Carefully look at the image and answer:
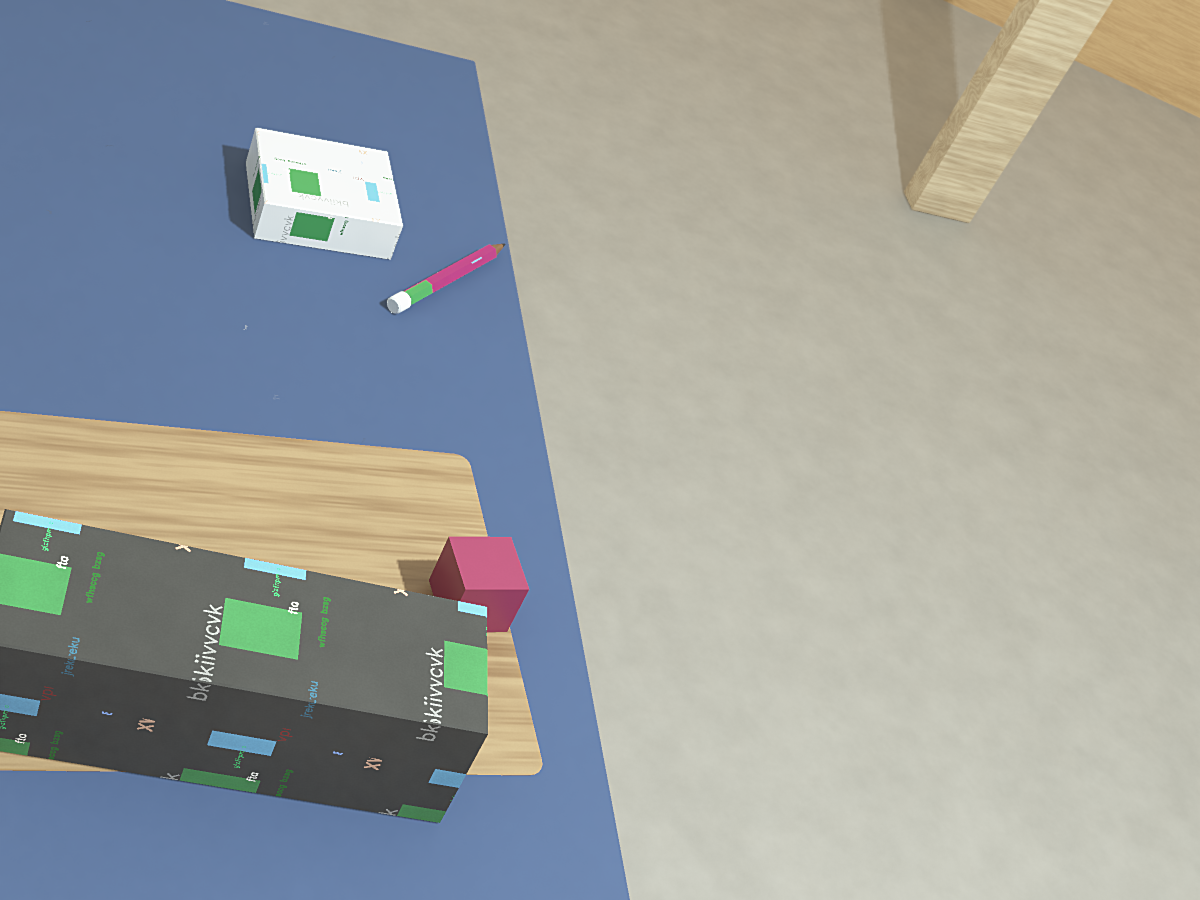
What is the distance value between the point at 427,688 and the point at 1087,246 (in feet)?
8.17

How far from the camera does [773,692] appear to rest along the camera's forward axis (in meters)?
1.87

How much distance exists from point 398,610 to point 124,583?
4.52 inches

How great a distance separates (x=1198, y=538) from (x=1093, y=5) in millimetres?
837

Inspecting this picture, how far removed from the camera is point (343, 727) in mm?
673

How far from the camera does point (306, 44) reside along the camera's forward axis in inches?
44.56

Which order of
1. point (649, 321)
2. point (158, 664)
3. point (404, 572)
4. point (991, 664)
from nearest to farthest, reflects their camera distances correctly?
point (158, 664) < point (404, 572) < point (991, 664) < point (649, 321)

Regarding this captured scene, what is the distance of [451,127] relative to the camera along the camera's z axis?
3.691 feet

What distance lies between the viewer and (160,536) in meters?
0.78

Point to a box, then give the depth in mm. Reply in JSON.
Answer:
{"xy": [322, 194], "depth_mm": 971}

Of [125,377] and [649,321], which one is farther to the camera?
[649,321]

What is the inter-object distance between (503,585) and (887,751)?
1.17 metres

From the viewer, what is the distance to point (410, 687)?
2.240 ft

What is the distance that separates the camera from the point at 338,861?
2.274 feet

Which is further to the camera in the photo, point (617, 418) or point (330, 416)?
point (617, 418)

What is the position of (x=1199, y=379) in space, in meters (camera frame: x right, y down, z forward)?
(0.998, -0.117, 2.750)

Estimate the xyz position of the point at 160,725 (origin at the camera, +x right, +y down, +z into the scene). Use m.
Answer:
(-0.177, 0.111, 0.665)

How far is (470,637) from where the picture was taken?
71.4 centimetres

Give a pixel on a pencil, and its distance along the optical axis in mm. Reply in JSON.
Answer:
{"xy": [442, 278], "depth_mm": 986}
